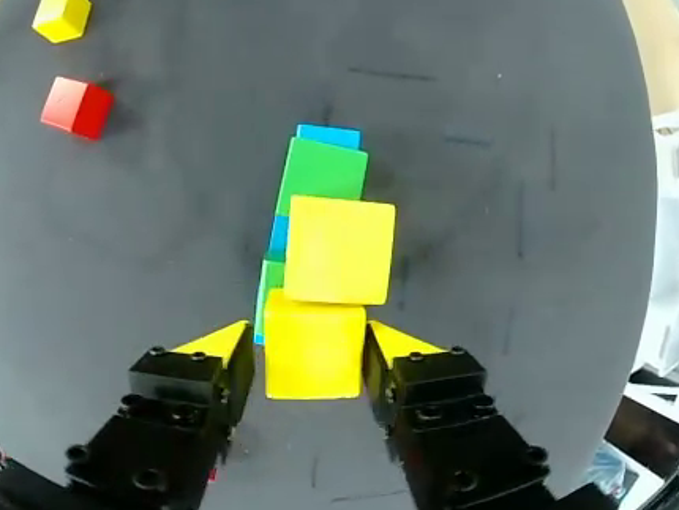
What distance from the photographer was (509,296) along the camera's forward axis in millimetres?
200

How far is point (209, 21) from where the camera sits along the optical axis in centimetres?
15.3

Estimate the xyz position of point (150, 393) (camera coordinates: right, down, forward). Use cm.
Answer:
(-4.5, 3.6, 6.8)

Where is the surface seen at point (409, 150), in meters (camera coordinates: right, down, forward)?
(0.040, -0.058, 0.179)

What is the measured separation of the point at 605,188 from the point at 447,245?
0.156 metres

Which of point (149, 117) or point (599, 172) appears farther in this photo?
point (599, 172)

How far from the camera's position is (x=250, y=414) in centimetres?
19.0

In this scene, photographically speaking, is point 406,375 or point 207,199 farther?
point 207,199

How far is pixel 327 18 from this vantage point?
162 millimetres

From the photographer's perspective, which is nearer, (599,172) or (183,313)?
(183,313)

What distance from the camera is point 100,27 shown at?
14.2 centimetres

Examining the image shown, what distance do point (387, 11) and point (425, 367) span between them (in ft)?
0.645

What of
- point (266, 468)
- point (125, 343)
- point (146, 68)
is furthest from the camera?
point (266, 468)

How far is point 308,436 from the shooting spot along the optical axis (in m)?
0.197

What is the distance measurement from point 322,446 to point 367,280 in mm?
162

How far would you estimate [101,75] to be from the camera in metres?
0.148

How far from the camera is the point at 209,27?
154 millimetres

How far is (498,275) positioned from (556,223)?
0.061 metres

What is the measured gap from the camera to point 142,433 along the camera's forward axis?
5.7 centimetres

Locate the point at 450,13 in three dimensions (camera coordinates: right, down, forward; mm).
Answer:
(77, -155, 169)

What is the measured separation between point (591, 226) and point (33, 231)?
1.321ft

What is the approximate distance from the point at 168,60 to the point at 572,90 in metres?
0.286

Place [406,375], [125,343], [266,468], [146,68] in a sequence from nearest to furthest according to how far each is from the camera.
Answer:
[406,375] < [146,68] < [125,343] < [266,468]
